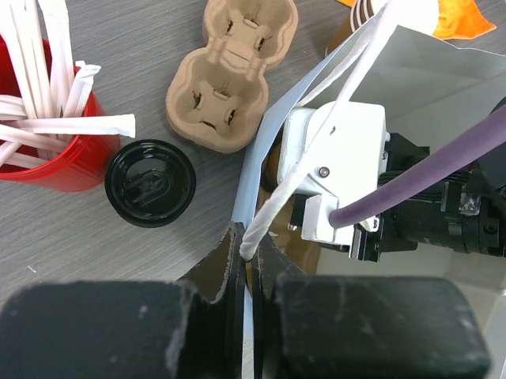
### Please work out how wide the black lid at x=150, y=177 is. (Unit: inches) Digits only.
3.4

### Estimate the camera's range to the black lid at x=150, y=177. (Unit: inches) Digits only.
12.8

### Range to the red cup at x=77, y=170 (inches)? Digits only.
10.4

